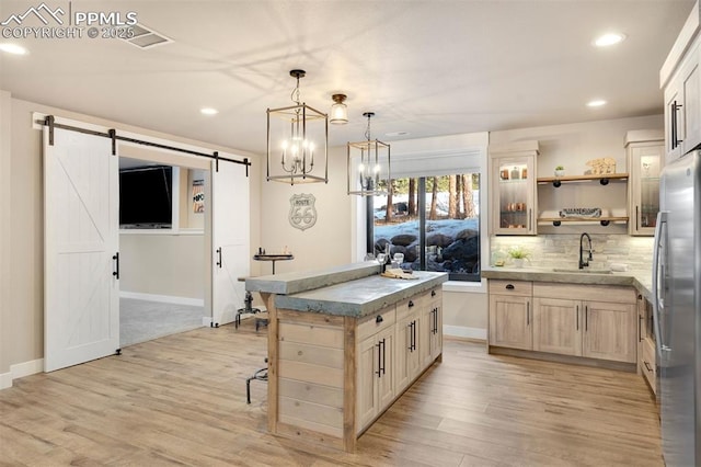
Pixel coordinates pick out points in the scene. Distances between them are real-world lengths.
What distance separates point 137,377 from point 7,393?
1.00 m

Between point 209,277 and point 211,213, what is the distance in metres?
0.94

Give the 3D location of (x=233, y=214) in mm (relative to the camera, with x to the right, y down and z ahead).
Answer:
(-1775, -292, 6559)

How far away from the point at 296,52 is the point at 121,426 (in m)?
2.89

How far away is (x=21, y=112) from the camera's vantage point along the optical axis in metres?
4.07

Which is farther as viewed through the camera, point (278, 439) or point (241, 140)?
point (241, 140)

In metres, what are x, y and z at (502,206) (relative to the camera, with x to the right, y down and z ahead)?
(1.80, -0.32, 5.12)

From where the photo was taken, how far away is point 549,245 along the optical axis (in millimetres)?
5148

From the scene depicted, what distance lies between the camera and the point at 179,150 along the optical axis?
5672mm

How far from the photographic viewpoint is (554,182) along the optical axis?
500cm

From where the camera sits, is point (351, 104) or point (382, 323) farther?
point (351, 104)

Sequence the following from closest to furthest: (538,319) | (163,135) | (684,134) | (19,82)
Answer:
(684,134)
(19,82)
(538,319)
(163,135)

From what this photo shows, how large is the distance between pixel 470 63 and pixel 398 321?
2.01 metres

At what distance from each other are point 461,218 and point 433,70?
2927mm

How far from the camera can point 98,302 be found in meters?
4.68

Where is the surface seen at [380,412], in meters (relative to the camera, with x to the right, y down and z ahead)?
(0.22, 1.29, 3.11)

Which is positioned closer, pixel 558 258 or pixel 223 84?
pixel 223 84

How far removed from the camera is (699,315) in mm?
1852

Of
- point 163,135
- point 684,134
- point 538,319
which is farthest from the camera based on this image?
point 163,135

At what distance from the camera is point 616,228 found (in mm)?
4828

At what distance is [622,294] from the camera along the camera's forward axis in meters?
4.21

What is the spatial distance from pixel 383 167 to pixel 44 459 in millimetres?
4832

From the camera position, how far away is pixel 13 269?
4020mm
